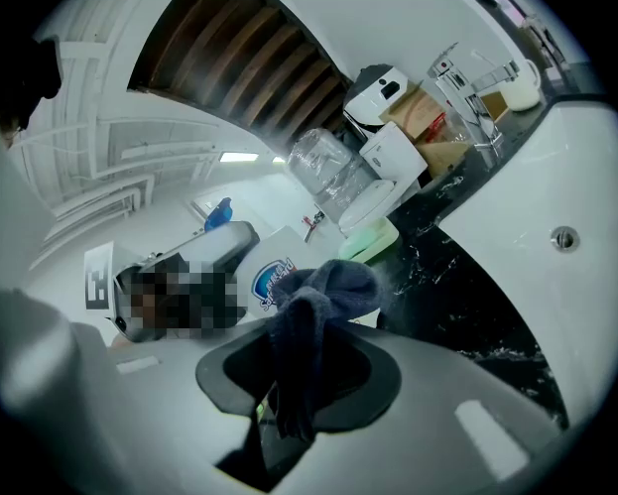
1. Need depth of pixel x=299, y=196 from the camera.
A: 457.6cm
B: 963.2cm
A
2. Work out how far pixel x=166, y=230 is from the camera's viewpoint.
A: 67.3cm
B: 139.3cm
B
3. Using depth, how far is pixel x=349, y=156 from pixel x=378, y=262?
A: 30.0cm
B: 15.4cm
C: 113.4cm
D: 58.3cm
C
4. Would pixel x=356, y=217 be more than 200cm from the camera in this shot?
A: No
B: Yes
A
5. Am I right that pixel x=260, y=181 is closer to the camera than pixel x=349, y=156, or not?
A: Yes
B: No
B
